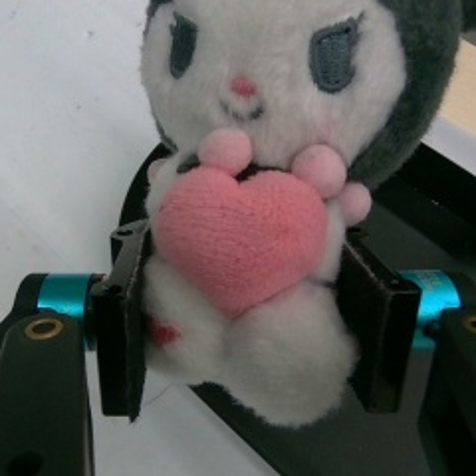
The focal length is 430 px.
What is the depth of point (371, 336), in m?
0.08
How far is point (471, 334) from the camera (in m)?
0.07
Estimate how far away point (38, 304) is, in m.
0.08
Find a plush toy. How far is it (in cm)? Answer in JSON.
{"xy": [296, 84], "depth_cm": 7.4}
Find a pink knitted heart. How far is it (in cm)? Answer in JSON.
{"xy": [238, 231], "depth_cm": 7.2}
